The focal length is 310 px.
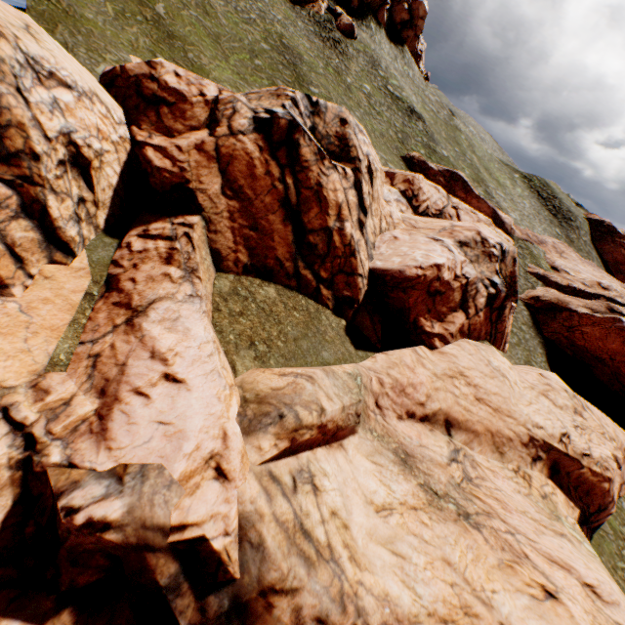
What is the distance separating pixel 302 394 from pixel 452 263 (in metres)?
13.8

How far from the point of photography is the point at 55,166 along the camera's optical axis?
1096cm

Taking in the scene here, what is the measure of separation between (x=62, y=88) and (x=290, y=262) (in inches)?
438

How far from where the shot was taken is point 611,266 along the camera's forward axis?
6138 cm

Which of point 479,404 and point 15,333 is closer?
point 15,333

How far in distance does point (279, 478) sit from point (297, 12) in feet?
193

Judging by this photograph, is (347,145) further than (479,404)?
Yes

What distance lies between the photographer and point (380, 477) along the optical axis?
1246 centimetres

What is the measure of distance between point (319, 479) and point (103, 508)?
654 cm

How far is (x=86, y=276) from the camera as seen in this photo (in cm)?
1245

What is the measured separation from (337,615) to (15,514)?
8735 mm

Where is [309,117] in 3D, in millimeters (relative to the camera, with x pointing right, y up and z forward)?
(-204, 11612, 18625)

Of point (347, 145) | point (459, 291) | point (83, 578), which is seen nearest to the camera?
point (83, 578)

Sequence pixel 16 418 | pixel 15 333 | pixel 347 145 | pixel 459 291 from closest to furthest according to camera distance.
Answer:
pixel 16 418 → pixel 15 333 → pixel 347 145 → pixel 459 291

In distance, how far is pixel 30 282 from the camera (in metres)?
11.0

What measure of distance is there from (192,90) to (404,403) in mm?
19402

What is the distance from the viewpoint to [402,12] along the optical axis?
56.4m

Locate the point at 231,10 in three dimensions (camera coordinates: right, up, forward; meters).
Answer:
(-8.69, 32.61, 33.72)

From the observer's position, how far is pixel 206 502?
327 inches

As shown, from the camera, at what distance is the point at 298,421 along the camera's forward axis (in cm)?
1105

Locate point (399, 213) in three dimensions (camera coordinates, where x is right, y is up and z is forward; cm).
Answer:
(748, 848, 2675)

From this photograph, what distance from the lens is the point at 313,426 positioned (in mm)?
11406

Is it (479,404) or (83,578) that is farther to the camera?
(479,404)
